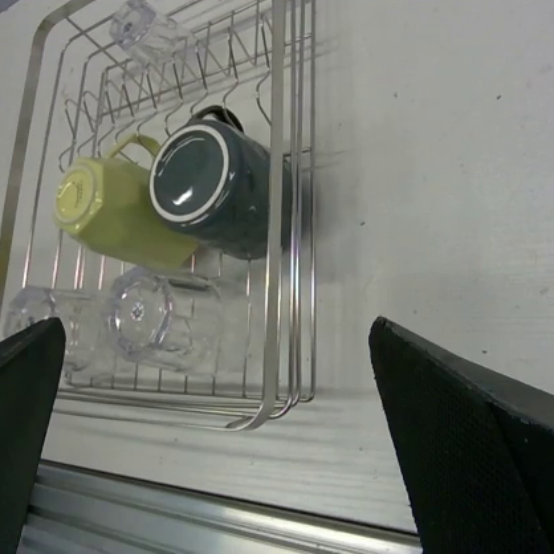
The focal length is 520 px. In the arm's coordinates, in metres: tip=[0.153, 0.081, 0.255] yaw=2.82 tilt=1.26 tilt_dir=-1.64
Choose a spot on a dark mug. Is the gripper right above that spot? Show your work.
Dark mug: at (208, 183)
Going straight down, the gripper lands at: (450, 360)
Gap right in the image ≈ -0.109 m
Gap up in the image ≈ 0.113 m
Image right, in the arm's axes = (cos(yaw), sin(yaw)) = (cos(2.82), sin(2.82)) = (-0.949, 0.316)
Image up, in the arm's axes = (-sin(yaw), cos(yaw)) = (-0.316, -0.949)
Move = gap right × image right + gap up × image up = -0.109 × (-0.949, 0.316) + 0.113 × (-0.316, -0.949) = (0.068, -0.142) m
New position = tip + move = (0.153, 0.081) + (0.068, -0.142) = (0.221, -0.061) m
Distance to move = √(0.068² + (-0.142)²) = 0.157 m
Lined up (within 0.02 m)? 0.157 ≥ 0.02, so no
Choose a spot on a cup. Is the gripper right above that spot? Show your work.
Cup: at (102, 208)
Going straight down, the gripper lands at: (450, 360)
Gap right in the image ≈ -0.195 m
Gap up in the image ≈ 0.110 m
Image right, in the arm's axes = (cos(yaw), sin(yaw)) = (cos(2.82), sin(2.82)) = (-0.949, 0.316)
Image up, in the arm's axes = (-sin(yaw), cos(yaw)) = (-0.316, -0.949)
Move = gap right × image right + gap up × image up = -0.195 × (-0.949, 0.316) + 0.110 × (-0.316, -0.949) = (0.150, -0.166) m
New position = tip + move = (0.153, 0.081) + (0.150, -0.166) = (0.303, -0.085) m
Distance to move = √(0.150² + (-0.166)²) = 0.224 m
Lined up (within 0.02 m)? 0.224 ≥ 0.02, so no
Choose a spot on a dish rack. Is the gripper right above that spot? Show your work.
Dish rack: at (249, 64)
Going straight down, the gripper lands at: (450, 360)
Gap right in the image ≈ -0.152 m
Gap up in the image ≈ 0.291 m
Image right, in the arm's axes = (cos(yaw), sin(yaw)) = (cos(2.82), sin(2.82)) = (-0.949, 0.316)
Image up, in the arm's axes = (-sin(yaw), cos(yaw)) = (-0.316, -0.949)
Move = gap right × image right + gap up × image up = -0.152 × (-0.949, 0.316) + 0.291 × (-0.316, -0.949) = (0.052, -0.324) m
New position = tip + move = (0.153, 0.081) + (0.052, -0.324) = (0.205, -0.243) m
Distance to move = √(0.052² + (-0.324)²) = 0.328 m
Lined up (within 0.02 m)? 0.328 ≥ 0.02, so no
